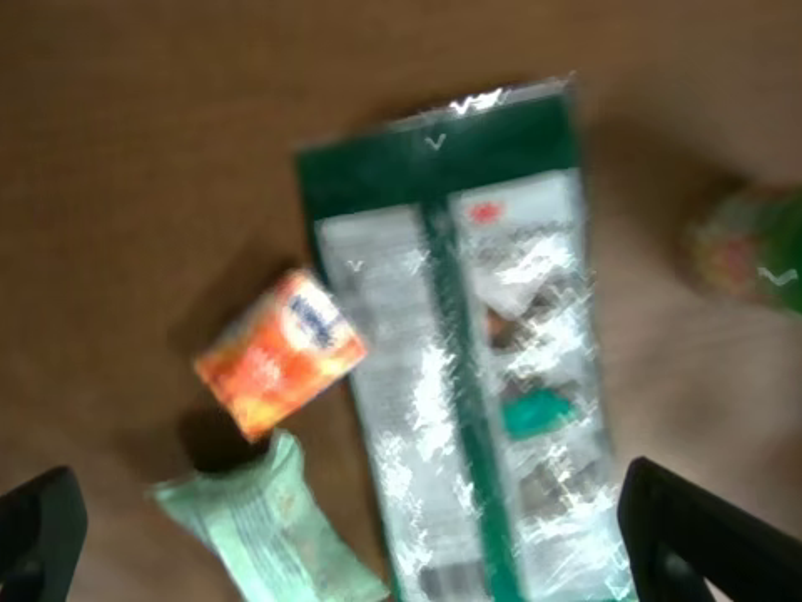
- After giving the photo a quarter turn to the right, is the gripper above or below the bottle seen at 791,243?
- above
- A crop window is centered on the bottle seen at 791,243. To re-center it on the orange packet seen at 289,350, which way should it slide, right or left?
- left
